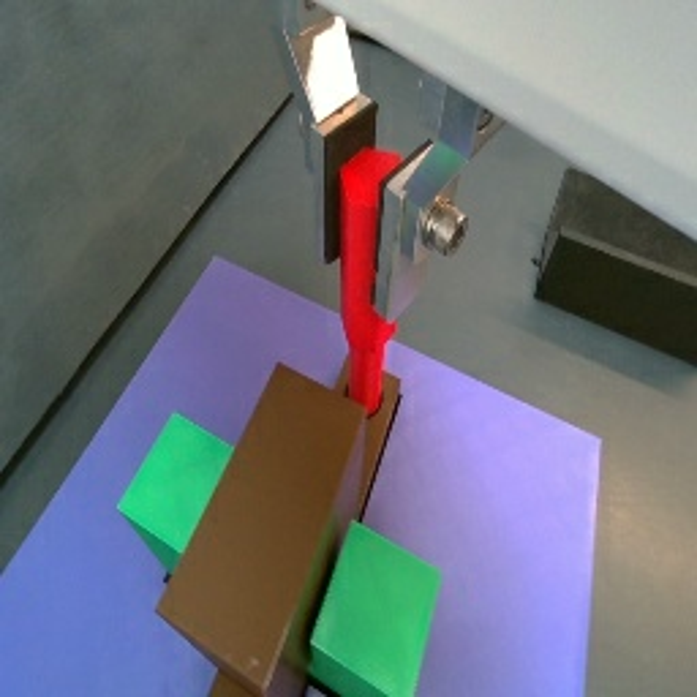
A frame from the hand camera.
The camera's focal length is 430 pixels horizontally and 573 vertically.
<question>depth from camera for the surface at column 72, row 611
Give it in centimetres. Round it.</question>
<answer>It's about 17 centimetres away.</answer>
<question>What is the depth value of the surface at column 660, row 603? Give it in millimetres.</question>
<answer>About 229 millimetres.</answer>
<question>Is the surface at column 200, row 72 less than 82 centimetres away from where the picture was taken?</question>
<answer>yes</answer>
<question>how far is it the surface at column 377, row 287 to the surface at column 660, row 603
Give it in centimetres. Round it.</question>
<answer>Best guess: 22 centimetres.</answer>
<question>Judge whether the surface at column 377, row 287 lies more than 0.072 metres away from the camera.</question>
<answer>yes</answer>
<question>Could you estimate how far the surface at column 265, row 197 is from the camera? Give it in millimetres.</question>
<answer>378 millimetres or so.</answer>
